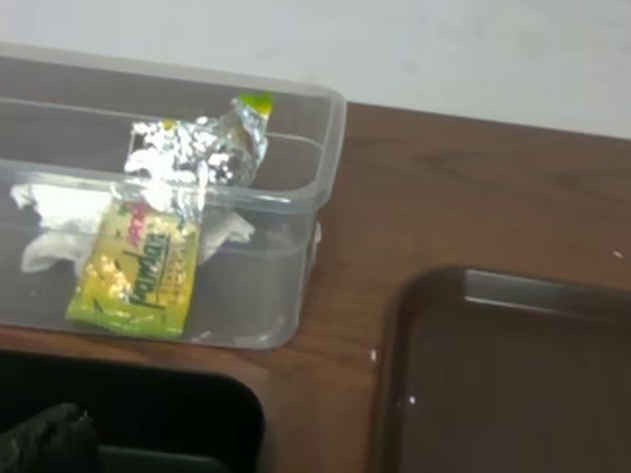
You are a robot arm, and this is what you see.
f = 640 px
depth at the surface at (x=12, y=444) = 0.086 metres
direct distance the surface at (x=333, y=117)–the surface at (x=289, y=228) = 0.084 metres
the surface at (x=289, y=369) z distance from camera = 0.330 metres
distance from the surface at (x=281, y=307) to the surface at (x=406, y=169) = 0.231 metres
the surface at (x=546, y=54) depth (from camera) = 0.567 metres
